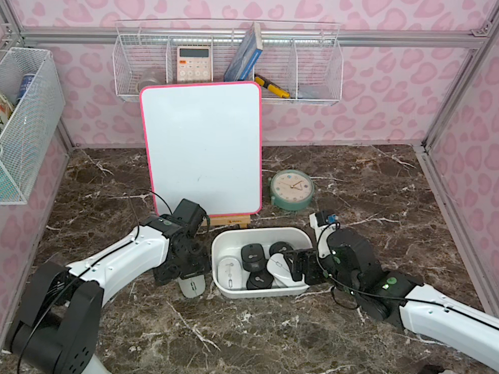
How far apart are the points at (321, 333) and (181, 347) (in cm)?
31.7
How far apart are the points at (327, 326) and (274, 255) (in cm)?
19.9
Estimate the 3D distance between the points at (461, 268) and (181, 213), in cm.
73.2
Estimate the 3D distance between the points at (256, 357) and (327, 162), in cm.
62.3
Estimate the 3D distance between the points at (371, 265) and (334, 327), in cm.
29.5
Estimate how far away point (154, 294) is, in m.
0.92
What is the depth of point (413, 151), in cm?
122.5
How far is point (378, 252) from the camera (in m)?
0.97
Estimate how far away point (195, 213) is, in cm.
75.8
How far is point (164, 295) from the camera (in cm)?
91.4
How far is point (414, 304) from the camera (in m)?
0.56
